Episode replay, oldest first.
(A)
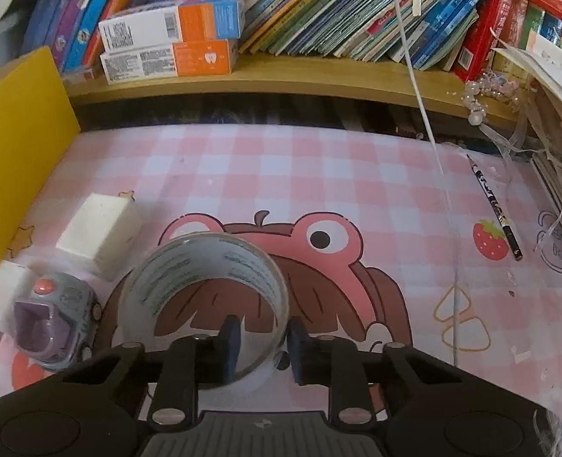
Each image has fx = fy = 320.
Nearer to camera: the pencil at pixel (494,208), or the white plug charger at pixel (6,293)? The white plug charger, it seems.
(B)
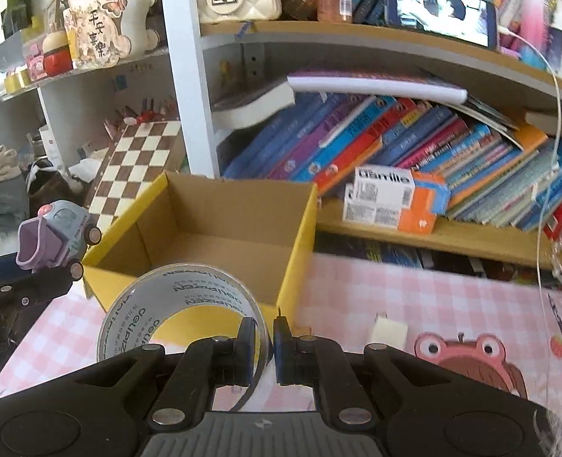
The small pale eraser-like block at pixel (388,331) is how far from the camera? Somewhere near 336 millimeters.
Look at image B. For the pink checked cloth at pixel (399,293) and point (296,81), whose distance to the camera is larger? The pink checked cloth at pixel (399,293) is further away.
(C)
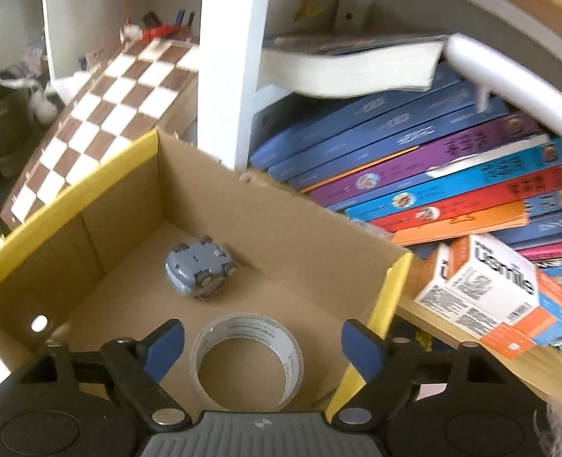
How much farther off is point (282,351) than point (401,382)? About 180 millimeters.
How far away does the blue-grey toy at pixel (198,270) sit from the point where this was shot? About 247 millimeters.
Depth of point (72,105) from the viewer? The depth is 283 millimeters.
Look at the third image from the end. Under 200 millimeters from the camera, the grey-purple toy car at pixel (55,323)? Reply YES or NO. YES
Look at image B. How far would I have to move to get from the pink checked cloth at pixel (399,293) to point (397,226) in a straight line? It comes to 103 millimeters.
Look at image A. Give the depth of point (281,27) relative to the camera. Depth: 296 millimeters.
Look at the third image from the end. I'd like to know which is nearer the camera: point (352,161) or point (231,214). Point (231,214) sits closer.
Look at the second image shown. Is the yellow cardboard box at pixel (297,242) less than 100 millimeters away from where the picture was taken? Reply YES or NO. NO
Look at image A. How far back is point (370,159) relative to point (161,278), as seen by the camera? My estimate is 112 millimeters.
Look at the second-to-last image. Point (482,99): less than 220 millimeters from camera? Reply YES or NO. NO
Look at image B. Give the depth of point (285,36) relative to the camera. Roughly 418 millimeters.
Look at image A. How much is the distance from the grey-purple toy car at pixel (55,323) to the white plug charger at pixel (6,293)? I get 70 millimeters.
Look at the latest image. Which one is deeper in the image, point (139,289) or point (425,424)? Farther: point (139,289)
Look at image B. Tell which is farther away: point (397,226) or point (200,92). The farther one is point (397,226).
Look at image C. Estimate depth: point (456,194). Estimated at 253 millimeters.
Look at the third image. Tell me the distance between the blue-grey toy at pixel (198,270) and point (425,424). Estimated: 222 millimeters.
